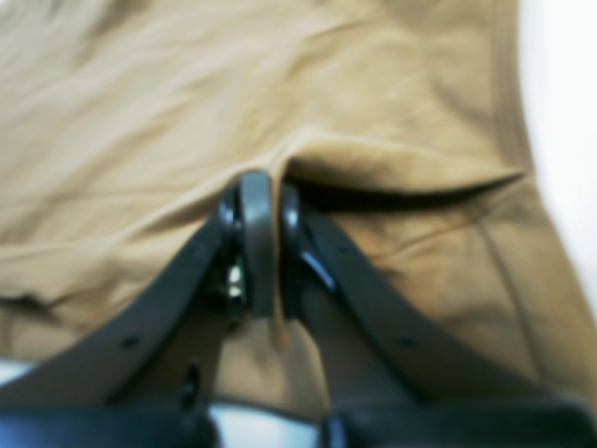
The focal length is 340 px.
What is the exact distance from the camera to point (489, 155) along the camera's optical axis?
143 millimetres

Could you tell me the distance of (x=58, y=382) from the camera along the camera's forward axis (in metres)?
0.04

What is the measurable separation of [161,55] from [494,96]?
0.17m

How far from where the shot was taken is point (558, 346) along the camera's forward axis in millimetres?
114

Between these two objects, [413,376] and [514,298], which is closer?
[413,376]

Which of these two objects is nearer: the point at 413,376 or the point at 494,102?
the point at 413,376

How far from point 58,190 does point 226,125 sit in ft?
0.34

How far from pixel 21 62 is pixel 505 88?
28.8 cm

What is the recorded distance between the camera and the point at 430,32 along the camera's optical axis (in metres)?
0.16

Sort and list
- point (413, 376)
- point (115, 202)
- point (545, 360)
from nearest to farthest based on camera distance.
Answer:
point (413, 376), point (545, 360), point (115, 202)

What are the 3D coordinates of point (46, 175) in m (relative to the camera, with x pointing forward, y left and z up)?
(0.187, 0.147, 0.029)

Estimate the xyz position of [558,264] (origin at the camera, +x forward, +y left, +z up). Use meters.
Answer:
(0.123, -0.089, -0.014)

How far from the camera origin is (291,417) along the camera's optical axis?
0.13 metres

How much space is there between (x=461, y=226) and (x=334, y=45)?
0.344 feet

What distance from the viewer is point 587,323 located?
11.8 centimetres

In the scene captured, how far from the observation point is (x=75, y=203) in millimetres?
179

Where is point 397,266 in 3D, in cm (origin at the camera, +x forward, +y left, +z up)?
(12.8, -3.5, -1.6)

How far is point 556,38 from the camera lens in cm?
15.0

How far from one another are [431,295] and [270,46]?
14.1 cm

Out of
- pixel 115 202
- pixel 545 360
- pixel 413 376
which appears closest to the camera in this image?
pixel 413 376

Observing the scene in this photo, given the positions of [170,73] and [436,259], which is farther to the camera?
[170,73]

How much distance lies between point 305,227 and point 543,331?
0.09 meters

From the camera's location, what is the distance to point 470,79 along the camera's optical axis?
151 millimetres
